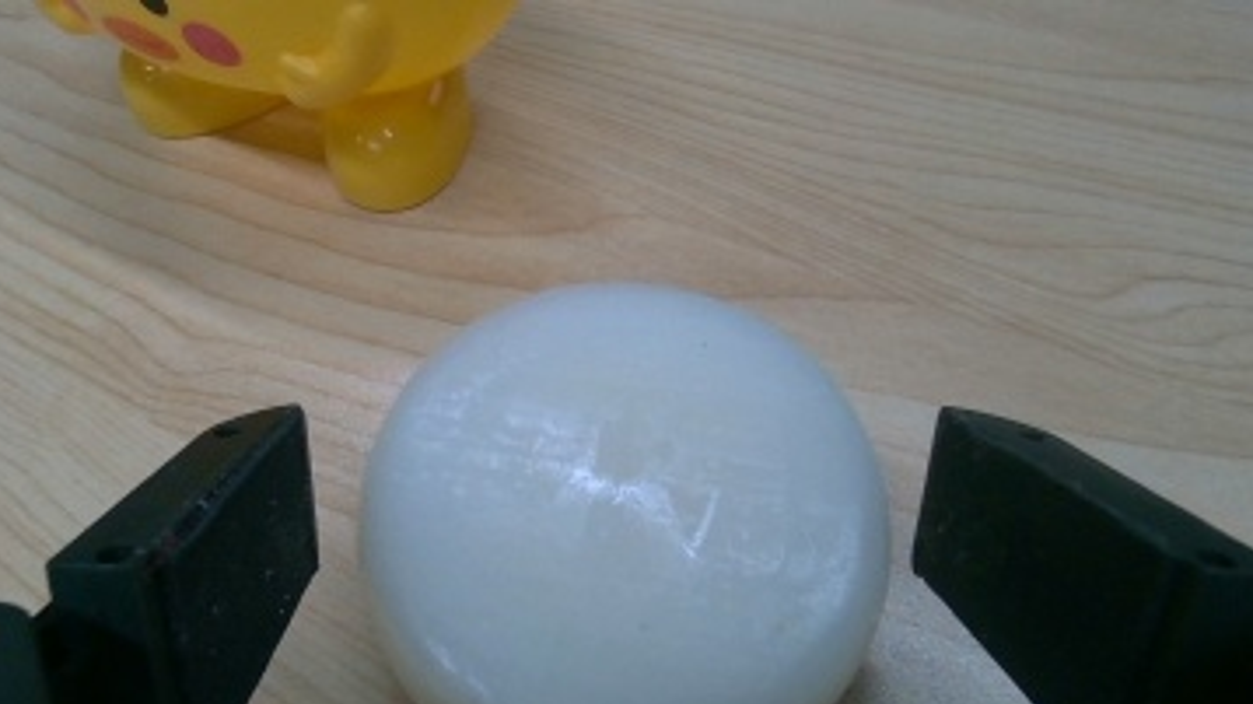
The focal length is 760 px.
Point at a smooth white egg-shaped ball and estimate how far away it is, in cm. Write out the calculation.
Position in the image: (628, 502)
Edges: (362, 542), (887, 542)
Apparent size = 887 − 362 = 525 px
Physical size ≈ 6.2 cm
Distance = focal length × physical size / apparent size = 760 × 6.2 / 525 = 9.0 cm
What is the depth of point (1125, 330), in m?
0.139
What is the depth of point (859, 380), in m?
0.137
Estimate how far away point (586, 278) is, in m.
0.152
